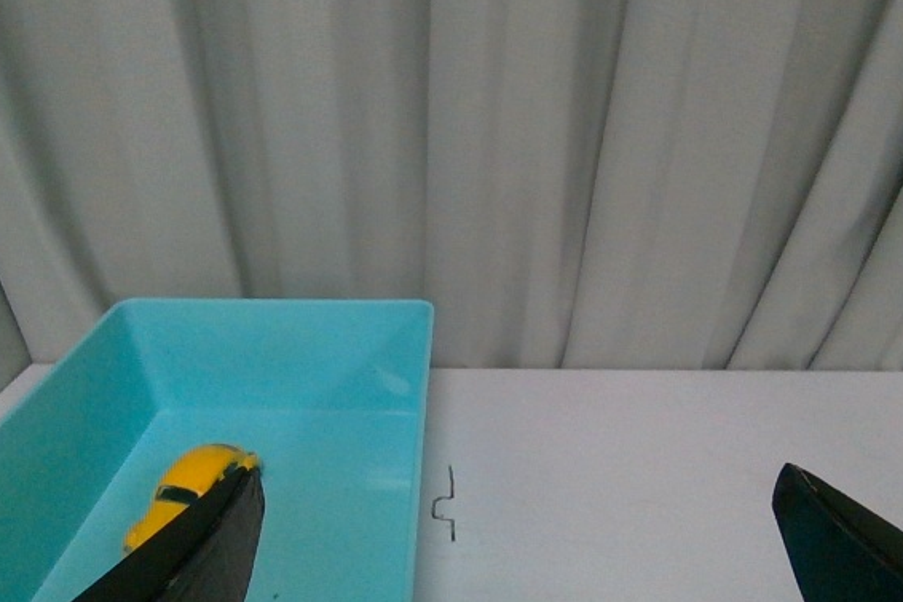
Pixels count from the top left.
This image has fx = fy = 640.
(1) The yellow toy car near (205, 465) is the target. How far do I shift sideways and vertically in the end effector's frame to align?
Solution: Go 16.5 centimeters left and 20.3 centimeters down.
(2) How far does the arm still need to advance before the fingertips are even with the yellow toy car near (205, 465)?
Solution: Around 23.3 centimeters to go.
